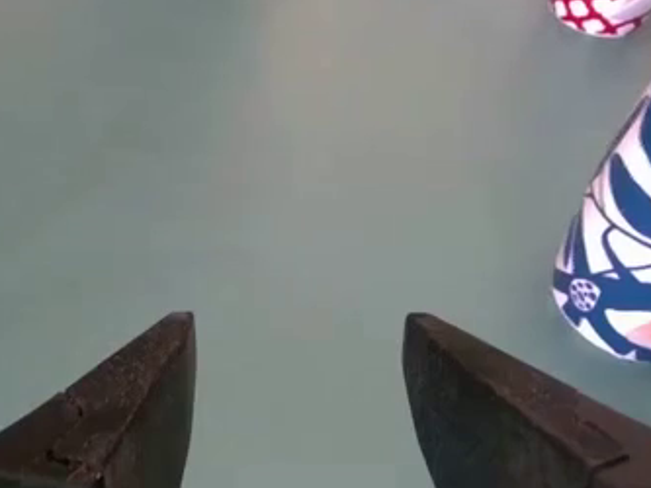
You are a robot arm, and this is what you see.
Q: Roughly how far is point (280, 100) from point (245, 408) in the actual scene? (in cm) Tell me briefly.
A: Around 19.0 centimeters.
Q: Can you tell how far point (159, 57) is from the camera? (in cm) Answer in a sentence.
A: Point (159, 57) sits about 37.0 centimeters away.
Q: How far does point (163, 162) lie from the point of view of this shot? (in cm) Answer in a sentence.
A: Its depth is about 31.6 centimeters.
